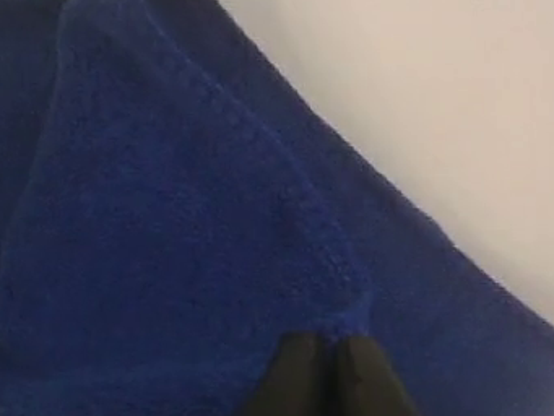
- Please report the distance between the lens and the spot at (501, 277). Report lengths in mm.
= 222
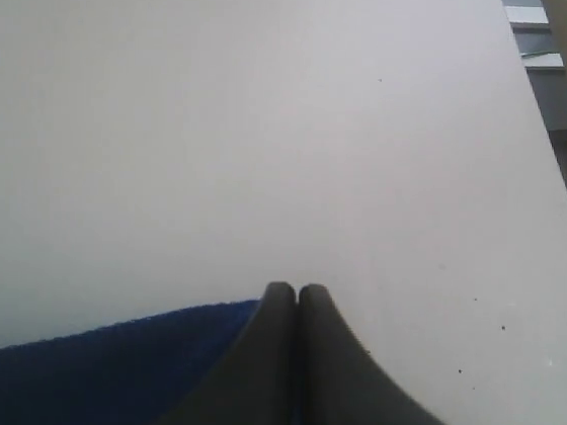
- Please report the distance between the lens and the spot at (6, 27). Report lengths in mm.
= 249
